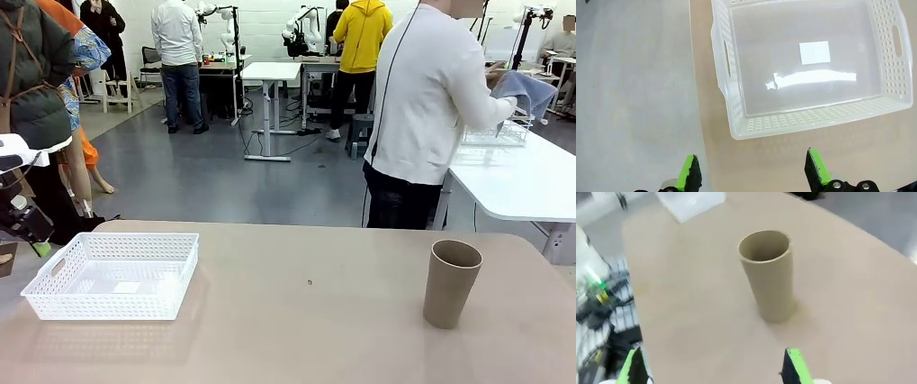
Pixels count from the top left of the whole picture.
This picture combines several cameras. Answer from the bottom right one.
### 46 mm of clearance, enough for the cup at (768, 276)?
no

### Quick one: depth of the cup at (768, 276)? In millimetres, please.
about 373 mm

